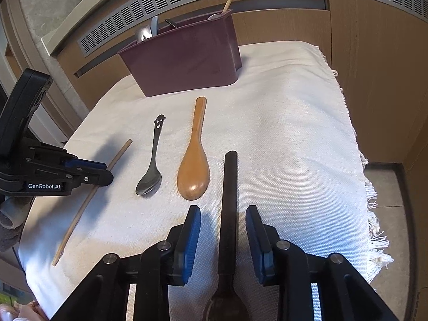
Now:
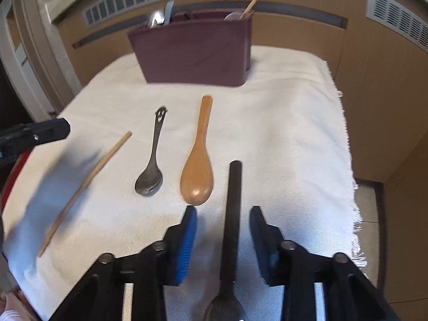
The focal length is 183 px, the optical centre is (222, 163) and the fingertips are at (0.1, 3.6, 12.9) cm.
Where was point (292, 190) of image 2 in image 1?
[291, 170]
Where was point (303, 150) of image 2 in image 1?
[298, 128]
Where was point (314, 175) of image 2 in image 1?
[313, 152]
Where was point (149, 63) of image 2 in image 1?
[145, 77]
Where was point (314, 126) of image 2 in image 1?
[308, 105]
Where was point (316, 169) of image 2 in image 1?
[315, 146]
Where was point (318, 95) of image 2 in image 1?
[311, 77]
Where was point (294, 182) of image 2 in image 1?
[292, 161]
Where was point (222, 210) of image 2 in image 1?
[219, 201]
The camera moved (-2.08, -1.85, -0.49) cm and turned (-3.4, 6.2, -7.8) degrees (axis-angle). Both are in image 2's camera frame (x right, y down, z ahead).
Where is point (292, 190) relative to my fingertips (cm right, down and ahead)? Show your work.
Match in image 1: (291, 170)
Lens distortion: small
With the camera's turn undone = (291, 170) rotated by (3.4, -6.2, 7.8) degrees = (268, 167)
Disparity in x = 268 - 292 = -24 px
Pixels from centre = 268 - 222 = 46 px
Depth = (focal length * move right - pixels from centre * move ahead) / disparity = (183 * (-2.08) - 46 * (-0.49)) / (-24) = (-380.64 - (-22.54)) / (-24) = -358.1 / (-24) = 14.9 cm
Right of the camera ~ 6.1 cm
Down from the camera ~ 2.3 cm
From the fingertips = (right, down, depth) - fingertips = (6.1, 2.3, 14.9) - (0.1, 3.6, 12.9) = (6.0, -1.3, 2.0) cm
If I closed now, would that point be between the fingertips? no
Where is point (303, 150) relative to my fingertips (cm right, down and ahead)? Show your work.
Match in image 1: (298, 128)
Lens distortion: small
With the camera's turn undone = (298, 128) rotated by (3.4, -6.2, 7.8) degrees = (281, 127)
Disparity in y = 127 - 150 = -23 px
Pixels from centre = 127 - 163 = -36 px
Depth = (focal length * move down - pixels from centre * move ahead) / disparity = (183 * (-1.85) - (-36) * (-0.49)) / (-23) = (-338.55 - 17.64) / (-23) = -356.19 / (-23) = 15.5 cm
Right of the camera ~ 7.3 cm
Down from the camera ~ -1.2 cm
From the fingertips = (right, down, depth) - fingertips = (7.3, -1.2, 15.5) - (0.1, 3.6, 12.9) = (7.2, -4.8, 2.6) cm
If I closed now, would that point be between the fingertips? no
